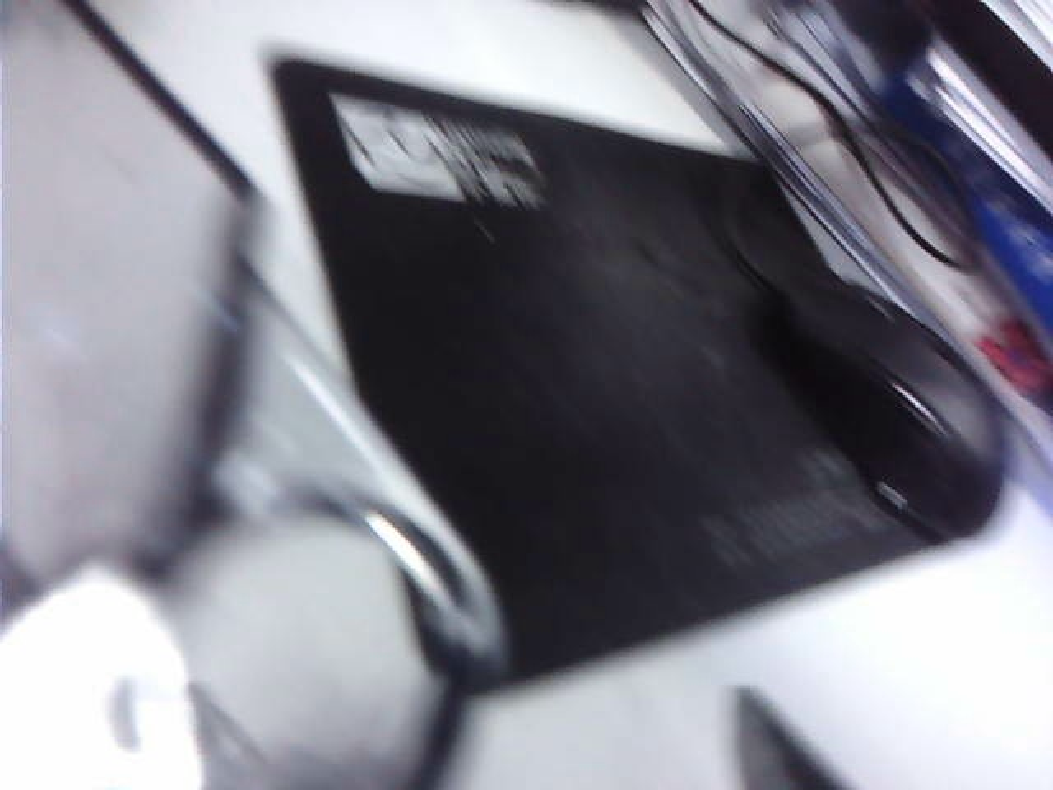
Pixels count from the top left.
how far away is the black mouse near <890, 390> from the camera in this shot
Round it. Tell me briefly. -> Seen from the camera, the black mouse near <890, 390> lies at a depth of 0.26 m.
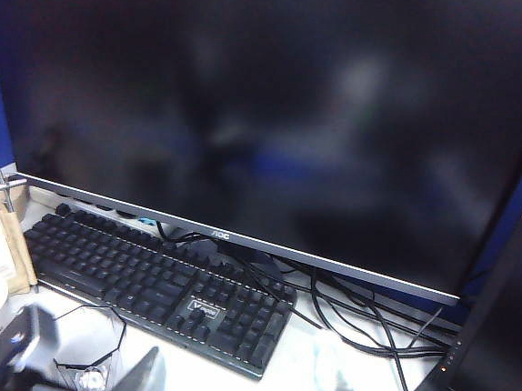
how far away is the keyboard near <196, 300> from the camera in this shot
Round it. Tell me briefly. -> Seen from the camera, the keyboard near <196, 300> lies at a depth of 0.58 m.
